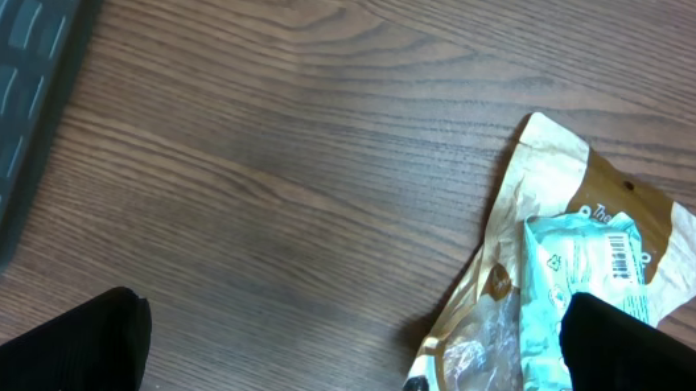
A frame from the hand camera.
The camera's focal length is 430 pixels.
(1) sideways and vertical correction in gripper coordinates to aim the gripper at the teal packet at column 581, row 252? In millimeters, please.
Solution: right: 131 / down: 78
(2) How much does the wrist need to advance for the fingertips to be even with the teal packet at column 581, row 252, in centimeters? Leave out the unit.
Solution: 12.1
